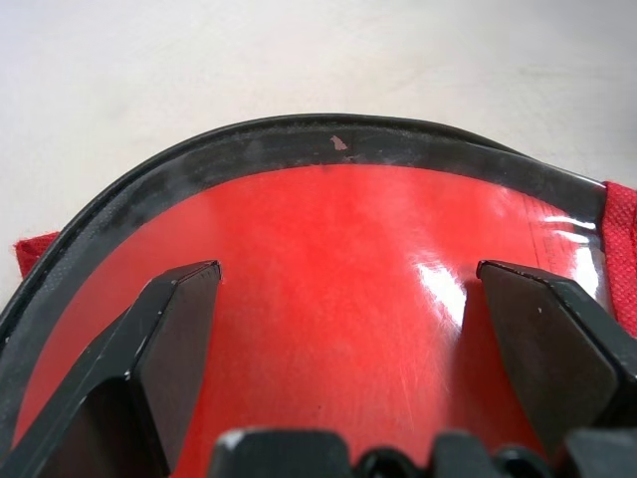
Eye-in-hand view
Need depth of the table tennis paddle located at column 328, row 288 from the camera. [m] 0.108 m
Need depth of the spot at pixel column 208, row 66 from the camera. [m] 0.209 m
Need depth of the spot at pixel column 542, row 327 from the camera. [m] 0.074 m
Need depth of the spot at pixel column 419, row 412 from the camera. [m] 0.091 m
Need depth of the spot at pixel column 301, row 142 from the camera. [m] 0.141 m
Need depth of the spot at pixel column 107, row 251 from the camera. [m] 0.118 m
